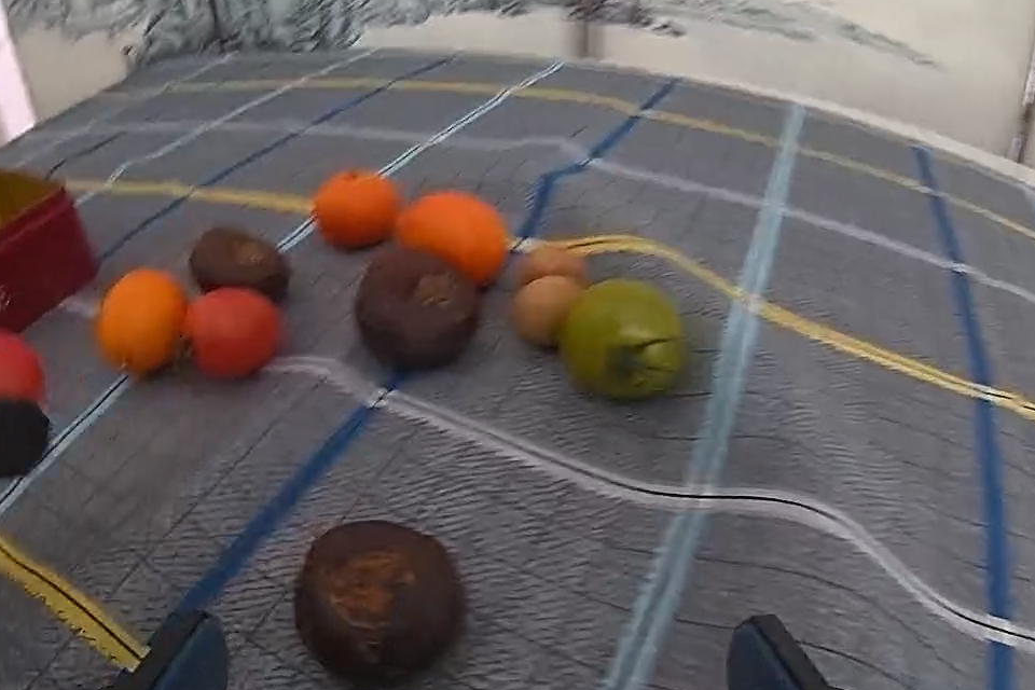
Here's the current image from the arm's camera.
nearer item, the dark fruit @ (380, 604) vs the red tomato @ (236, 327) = dark fruit
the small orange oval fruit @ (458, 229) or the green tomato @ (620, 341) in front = green tomato
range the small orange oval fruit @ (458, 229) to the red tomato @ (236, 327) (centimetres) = 9
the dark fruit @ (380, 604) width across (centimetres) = 4
